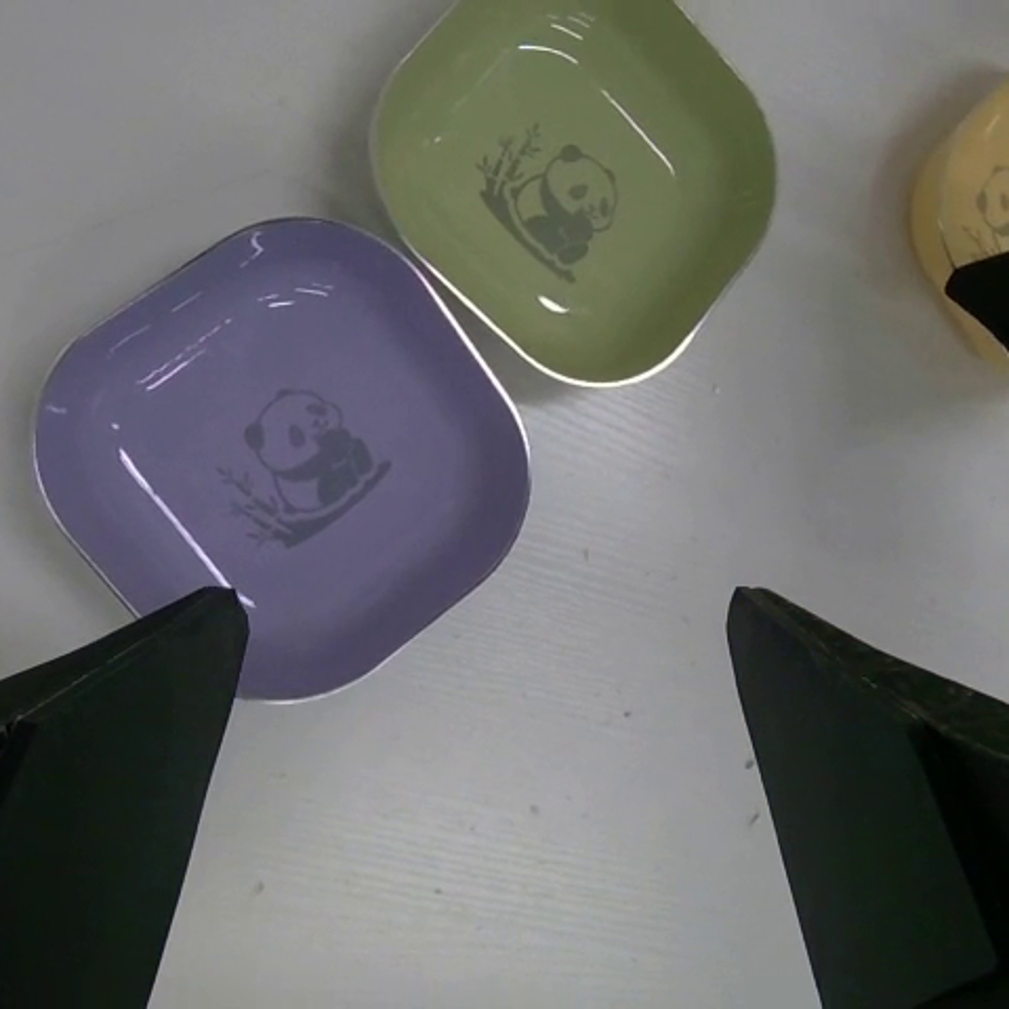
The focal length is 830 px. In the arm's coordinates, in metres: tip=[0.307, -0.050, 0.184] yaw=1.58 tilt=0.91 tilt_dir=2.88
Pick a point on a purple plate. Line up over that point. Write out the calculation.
Purple plate: at (282, 429)
Going straight down, the gripper lands at: (355, 548)
Gap right in the picture ≈ -0.026 m
Gap up in the picture ≈ 0.044 m
Picture right, in the arm's axes = (cos(yaw), sin(yaw)) = (cos(1.58), sin(1.58)) = (-0.009, 1.000)
Picture up, in the arm's axes = (-sin(yaw), cos(yaw)) = (-1.000, -0.009)
Move = gap right × picture right + gap up × picture up = -0.026 × (-0.009, 1.000) + 0.044 × (-1.000, -0.009) = (-0.044, -0.026) m
Target = tip + move = (0.307, -0.050) + (-0.044, -0.026) = (0.263, -0.076) m
Distance to move = √((-0.044)² + (-0.026)²) = 0.051 m
Lined up before moving (within 0.02 m)? 0.051 ≥ 0.02, so no
